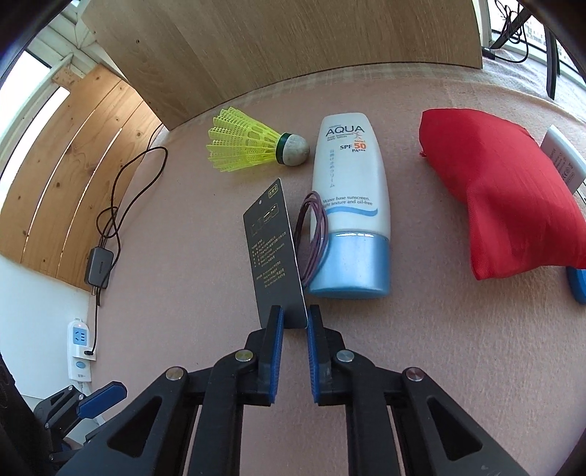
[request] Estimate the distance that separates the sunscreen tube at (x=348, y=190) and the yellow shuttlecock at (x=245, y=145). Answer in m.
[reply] 0.097
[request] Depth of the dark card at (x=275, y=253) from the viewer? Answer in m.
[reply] 0.132
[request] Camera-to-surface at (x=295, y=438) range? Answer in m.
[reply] 0.109
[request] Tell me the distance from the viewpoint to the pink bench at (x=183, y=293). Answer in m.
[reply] 0.188
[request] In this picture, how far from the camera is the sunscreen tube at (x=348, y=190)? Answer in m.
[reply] 0.118
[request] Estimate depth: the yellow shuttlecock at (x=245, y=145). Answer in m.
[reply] 0.163
